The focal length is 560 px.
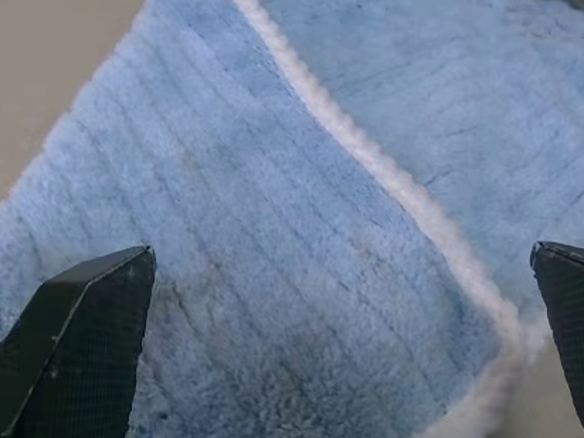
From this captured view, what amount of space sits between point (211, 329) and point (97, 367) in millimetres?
36

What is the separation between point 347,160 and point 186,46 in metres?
0.062

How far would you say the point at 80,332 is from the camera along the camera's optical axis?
0.072m

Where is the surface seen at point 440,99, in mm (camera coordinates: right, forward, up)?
(50, 188, 40)

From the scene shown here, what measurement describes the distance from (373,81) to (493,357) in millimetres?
105

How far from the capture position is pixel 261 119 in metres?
0.150

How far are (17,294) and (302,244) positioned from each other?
0.192ft

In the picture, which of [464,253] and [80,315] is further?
[464,253]

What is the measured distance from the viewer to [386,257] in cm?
12.6

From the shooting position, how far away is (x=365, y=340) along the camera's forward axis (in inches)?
4.36

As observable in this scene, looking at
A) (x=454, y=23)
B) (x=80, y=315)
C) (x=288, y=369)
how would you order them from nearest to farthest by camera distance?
(x=80, y=315)
(x=288, y=369)
(x=454, y=23)

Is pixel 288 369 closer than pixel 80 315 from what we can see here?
No

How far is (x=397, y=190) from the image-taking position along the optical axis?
0.137 metres

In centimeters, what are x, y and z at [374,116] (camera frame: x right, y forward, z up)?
(2.6, 17.7, 3.2)

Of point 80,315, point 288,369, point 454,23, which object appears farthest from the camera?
point 454,23

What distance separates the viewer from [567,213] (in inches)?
6.72

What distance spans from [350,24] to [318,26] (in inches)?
0.54

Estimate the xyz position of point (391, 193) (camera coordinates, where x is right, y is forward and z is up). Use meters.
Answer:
(0.024, 0.137, 0.006)

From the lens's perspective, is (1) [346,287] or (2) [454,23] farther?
(2) [454,23]

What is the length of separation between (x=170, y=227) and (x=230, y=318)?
25 mm

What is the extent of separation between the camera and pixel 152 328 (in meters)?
0.107

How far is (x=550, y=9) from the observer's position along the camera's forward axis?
0.824 feet

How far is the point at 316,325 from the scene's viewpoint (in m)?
0.112
